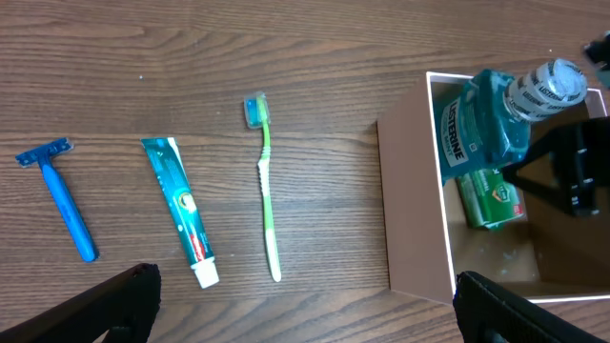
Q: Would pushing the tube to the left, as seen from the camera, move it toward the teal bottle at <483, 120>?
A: No
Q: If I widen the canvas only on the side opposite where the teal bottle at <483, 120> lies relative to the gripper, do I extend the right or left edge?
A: Left
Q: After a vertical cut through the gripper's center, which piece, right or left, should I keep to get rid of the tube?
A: Right
